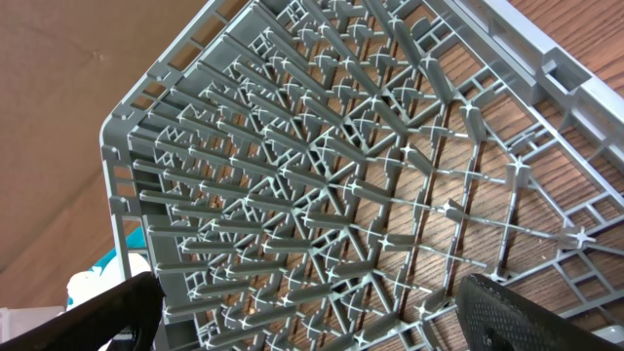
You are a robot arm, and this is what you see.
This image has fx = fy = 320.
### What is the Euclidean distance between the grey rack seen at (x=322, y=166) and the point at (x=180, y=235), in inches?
9.1 in

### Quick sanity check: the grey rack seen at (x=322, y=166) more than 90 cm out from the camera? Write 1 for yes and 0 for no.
0

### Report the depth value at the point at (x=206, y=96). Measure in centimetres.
49.7 cm

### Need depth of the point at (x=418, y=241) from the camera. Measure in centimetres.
30.5 cm

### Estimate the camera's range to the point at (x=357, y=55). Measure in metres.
0.381 m

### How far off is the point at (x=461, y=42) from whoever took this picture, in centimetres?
31.6 cm

